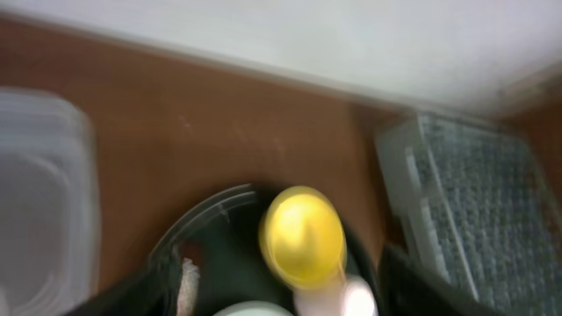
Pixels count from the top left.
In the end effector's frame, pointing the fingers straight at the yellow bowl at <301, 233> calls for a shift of 1 inch right and 8 inches down.
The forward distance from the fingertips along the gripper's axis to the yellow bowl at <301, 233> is 10 inches.
